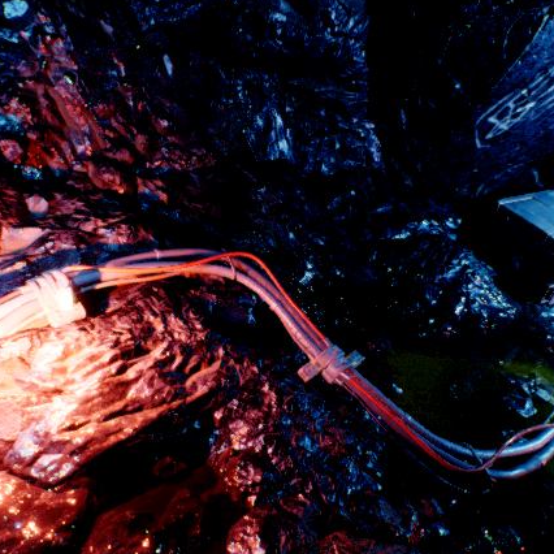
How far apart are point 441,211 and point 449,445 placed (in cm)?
317

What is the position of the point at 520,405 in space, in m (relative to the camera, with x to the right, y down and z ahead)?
(1.89, 1.00, 3.12)

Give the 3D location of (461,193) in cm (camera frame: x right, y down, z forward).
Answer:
(243, -109, 553)

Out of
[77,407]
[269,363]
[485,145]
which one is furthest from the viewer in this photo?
[485,145]

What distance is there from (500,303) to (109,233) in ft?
12.2

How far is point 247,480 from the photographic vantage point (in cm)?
223

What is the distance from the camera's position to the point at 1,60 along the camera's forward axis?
3122 millimetres

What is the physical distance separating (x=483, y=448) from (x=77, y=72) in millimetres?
3997

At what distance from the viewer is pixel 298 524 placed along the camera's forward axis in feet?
6.79

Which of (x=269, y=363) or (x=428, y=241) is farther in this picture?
(x=428, y=241)

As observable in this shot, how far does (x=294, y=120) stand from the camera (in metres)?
4.56

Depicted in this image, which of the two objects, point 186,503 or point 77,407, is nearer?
point 186,503

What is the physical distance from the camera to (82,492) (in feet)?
6.84

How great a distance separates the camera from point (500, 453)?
255 centimetres

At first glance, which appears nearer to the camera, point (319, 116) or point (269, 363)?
point (269, 363)

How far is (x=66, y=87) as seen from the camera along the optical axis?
3289mm

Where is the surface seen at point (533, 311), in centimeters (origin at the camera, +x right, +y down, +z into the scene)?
(265, 37, 424)

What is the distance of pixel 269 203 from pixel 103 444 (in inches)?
98.1

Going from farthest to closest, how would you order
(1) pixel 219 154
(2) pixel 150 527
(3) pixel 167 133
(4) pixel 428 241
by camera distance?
(4) pixel 428 241, (1) pixel 219 154, (3) pixel 167 133, (2) pixel 150 527

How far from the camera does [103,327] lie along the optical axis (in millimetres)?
2589

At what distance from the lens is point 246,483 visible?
2223mm

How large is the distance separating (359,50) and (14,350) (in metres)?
3.94

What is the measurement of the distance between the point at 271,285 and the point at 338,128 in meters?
2.36
